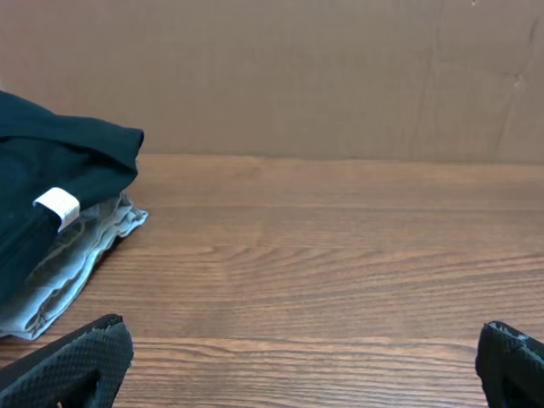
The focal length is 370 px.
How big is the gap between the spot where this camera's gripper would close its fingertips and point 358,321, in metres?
0.236

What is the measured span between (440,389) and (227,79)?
0.492m

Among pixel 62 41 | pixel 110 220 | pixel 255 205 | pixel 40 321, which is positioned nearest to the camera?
pixel 40 321

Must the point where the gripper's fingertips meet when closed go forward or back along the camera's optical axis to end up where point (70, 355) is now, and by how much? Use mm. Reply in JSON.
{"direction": "back", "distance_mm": 18}

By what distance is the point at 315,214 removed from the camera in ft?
1.517

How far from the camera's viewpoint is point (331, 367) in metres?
0.273

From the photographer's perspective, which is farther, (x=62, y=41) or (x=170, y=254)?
(x=62, y=41)

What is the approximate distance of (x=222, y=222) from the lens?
0.450 m

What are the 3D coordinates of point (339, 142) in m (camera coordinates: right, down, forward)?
(0.113, -0.103, 0.607)

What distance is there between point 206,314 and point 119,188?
144 mm

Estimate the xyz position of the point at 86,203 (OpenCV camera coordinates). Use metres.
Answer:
(-0.155, 0.000, 0.323)

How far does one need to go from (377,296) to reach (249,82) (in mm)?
384

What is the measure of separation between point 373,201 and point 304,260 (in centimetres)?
16.0

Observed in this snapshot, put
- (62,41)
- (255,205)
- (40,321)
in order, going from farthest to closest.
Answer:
(62,41), (255,205), (40,321)

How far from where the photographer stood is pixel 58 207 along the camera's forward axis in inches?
11.46

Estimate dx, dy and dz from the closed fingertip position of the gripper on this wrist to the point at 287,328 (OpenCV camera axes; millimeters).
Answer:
(6, 70, 213)

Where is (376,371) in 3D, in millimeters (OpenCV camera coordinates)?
(79, 126, 269)

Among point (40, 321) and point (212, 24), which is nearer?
point (40, 321)

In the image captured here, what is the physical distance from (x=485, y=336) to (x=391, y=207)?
1.316 feet

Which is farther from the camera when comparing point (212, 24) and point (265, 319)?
point (212, 24)

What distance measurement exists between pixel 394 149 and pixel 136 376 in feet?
1.639

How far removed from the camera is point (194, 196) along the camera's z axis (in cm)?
50.7

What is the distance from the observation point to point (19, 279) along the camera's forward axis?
0.267 meters

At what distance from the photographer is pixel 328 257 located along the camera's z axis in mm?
387

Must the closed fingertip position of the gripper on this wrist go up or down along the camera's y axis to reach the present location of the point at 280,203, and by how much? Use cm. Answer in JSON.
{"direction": "up", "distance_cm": 3.5}

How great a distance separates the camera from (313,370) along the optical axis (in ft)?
0.895

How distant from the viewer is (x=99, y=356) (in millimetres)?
86
